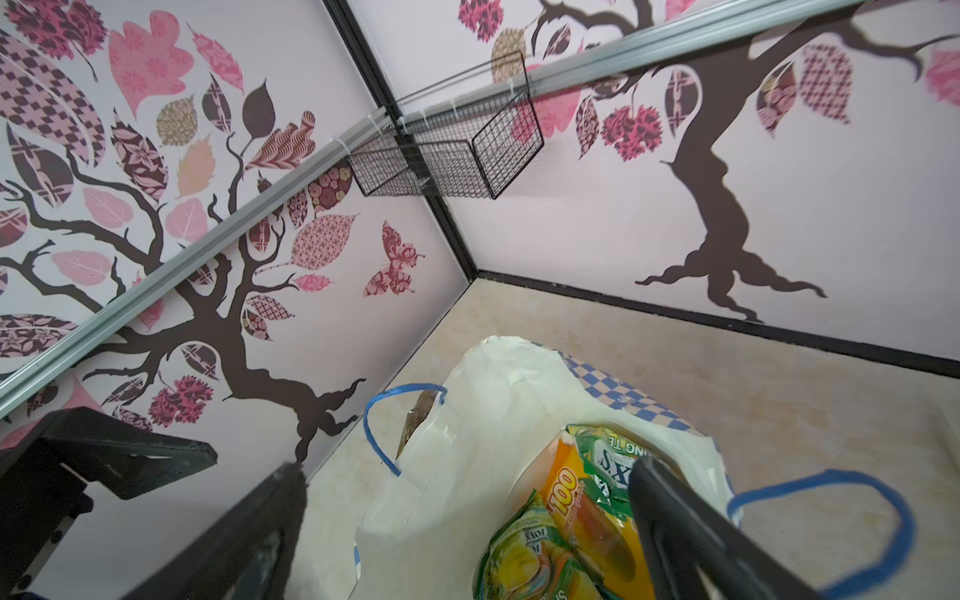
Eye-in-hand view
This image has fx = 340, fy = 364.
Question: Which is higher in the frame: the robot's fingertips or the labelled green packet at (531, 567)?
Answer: The robot's fingertips

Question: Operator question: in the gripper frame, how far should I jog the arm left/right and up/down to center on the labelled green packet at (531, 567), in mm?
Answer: Right: 71 mm; down: 351 mm

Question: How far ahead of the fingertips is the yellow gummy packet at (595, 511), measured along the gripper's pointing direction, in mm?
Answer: About 186 mm

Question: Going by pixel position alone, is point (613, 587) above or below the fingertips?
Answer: Below

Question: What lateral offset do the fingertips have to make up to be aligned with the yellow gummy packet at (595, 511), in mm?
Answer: Right: 150 mm

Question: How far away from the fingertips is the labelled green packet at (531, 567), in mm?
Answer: About 387 mm

